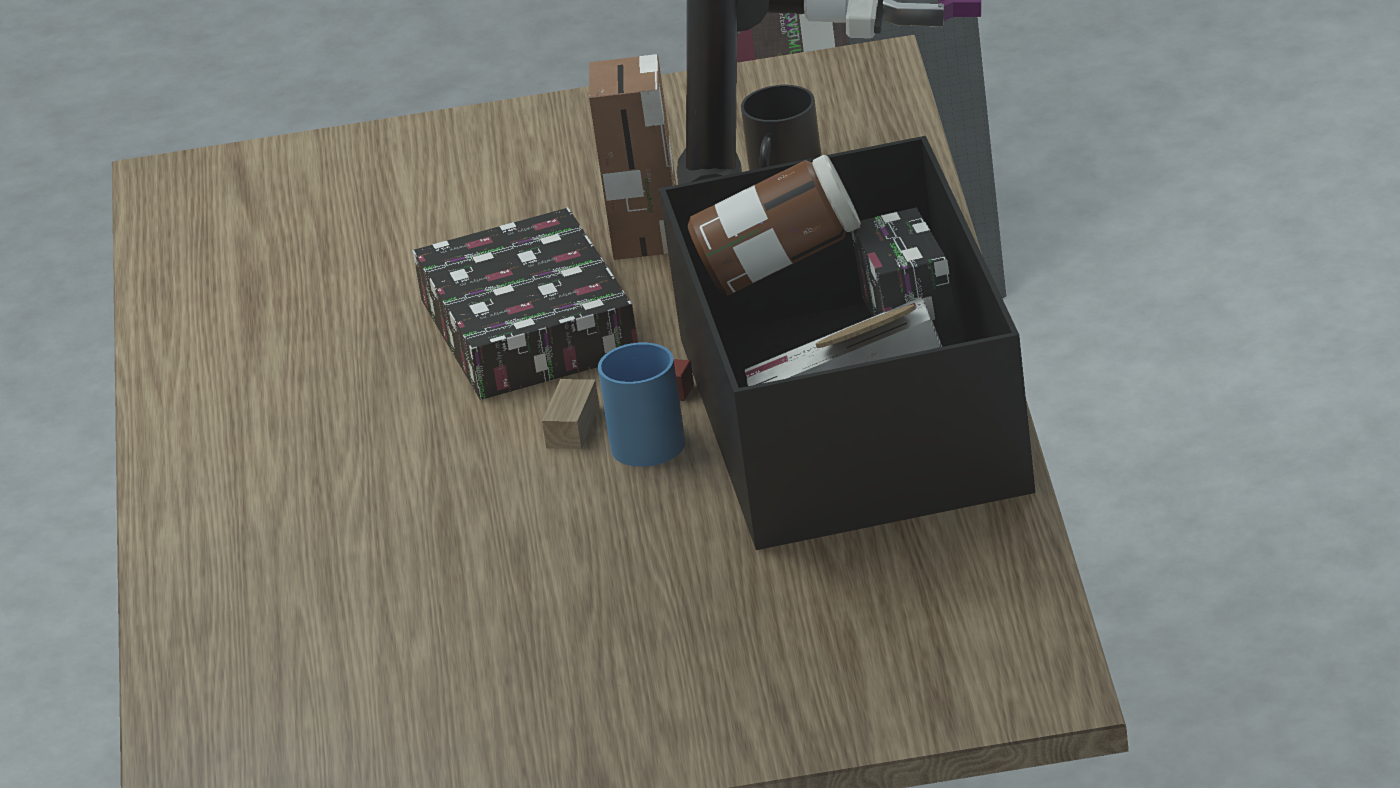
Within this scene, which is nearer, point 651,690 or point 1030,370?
point 651,690

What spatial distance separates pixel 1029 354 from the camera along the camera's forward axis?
6287 millimetres

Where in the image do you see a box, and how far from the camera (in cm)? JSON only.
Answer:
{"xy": [904, 268], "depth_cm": 462.7}

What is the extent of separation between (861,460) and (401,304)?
0.659 m

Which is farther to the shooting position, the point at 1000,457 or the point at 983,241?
the point at 983,241

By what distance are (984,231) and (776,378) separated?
180.2cm

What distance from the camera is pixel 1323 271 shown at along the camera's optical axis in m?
6.368

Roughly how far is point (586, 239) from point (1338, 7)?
2.264 meters

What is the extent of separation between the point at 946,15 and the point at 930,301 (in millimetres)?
319

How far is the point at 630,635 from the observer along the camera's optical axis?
4.466m

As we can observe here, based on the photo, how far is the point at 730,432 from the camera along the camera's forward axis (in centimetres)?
456.9

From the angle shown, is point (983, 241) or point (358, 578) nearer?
point (358, 578)

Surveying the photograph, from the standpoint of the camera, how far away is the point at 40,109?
714.6 cm

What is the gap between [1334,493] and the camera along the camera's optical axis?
19.519ft

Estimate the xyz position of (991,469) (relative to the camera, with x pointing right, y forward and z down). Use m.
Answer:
(0.263, 4.556, 0.068)

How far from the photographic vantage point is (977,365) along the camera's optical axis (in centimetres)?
449.6

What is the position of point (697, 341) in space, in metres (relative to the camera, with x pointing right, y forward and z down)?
(-0.002, 4.708, -0.049)

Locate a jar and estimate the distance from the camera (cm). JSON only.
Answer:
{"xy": [773, 224], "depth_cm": 467.4}

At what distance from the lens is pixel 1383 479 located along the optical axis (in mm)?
5962
